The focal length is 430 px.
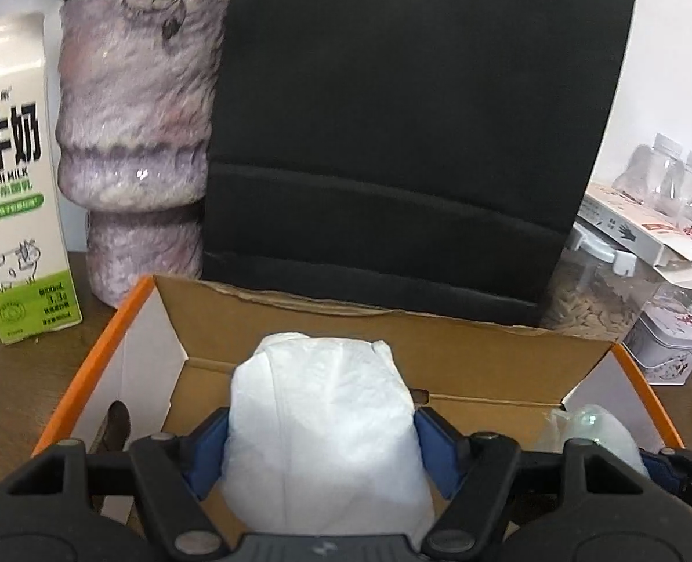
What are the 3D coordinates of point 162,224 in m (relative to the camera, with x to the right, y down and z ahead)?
(-0.131, -0.042, 0.290)

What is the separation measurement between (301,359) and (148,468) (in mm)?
79

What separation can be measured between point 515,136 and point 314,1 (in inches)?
5.87

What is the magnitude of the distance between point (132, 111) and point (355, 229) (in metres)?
0.165

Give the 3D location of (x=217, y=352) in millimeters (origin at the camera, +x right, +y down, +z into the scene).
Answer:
(-85, 47, 276)

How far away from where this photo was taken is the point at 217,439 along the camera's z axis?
0.122 meters

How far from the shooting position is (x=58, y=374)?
0.245 m

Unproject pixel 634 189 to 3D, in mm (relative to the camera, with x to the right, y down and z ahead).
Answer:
(306, -102, 379)

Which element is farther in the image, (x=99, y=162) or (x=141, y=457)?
(x=99, y=162)

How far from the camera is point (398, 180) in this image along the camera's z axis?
27.5 cm

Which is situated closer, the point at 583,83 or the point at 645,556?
the point at 645,556

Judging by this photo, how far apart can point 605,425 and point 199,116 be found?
10.91 inches

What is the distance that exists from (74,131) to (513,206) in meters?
0.294

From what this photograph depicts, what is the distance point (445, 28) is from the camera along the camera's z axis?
224mm

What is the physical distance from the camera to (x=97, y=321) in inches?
11.74

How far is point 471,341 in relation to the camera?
269mm

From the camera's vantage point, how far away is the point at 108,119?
0.732ft

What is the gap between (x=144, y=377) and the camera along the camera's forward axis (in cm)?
21.9

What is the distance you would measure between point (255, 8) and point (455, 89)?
0.130 meters

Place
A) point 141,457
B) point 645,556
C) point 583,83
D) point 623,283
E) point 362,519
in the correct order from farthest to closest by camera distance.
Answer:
point 623,283
point 583,83
point 362,519
point 141,457
point 645,556

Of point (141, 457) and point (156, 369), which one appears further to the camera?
point (156, 369)

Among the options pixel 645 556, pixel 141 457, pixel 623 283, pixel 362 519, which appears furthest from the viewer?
pixel 623 283

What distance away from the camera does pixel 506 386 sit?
0.958 feet
